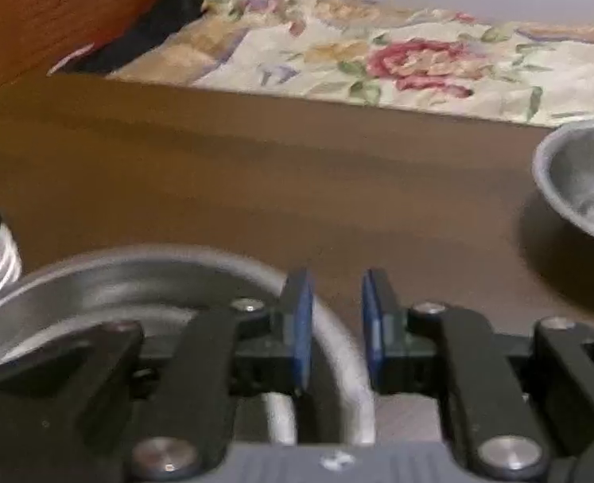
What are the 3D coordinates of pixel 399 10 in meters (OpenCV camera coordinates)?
(0.257, -0.579, 1.390)

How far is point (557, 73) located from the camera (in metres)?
1.077

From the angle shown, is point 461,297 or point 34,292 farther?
point 461,297

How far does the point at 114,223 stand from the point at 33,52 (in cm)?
91.7

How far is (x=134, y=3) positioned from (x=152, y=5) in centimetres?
6.2

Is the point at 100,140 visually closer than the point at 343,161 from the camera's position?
No

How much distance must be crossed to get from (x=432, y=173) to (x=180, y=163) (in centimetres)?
17.5

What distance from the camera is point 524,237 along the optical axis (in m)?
0.313

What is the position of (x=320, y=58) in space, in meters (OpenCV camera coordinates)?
(0.047, -0.382, 1.194)

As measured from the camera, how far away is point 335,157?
396 millimetres

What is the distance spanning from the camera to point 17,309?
0.231m

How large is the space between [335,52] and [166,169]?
2.982ft

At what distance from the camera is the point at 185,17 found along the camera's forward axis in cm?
129.9

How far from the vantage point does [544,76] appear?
3.489 feet

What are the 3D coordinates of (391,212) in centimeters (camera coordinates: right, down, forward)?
(5.6, -1.7, 34.5)

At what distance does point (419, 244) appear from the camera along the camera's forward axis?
12.56 inches

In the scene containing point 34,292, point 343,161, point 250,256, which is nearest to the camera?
point 34,292

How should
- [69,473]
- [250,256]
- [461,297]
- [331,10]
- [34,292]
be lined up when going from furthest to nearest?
[331,10]
[250,256]
[461,297]
[34,292]
[69,473]

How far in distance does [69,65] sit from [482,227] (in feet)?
3.419

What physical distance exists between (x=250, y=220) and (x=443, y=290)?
12.4 cm

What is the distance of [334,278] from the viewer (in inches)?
11.99

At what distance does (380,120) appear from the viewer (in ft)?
1.412

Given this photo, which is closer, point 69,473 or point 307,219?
point 69,473
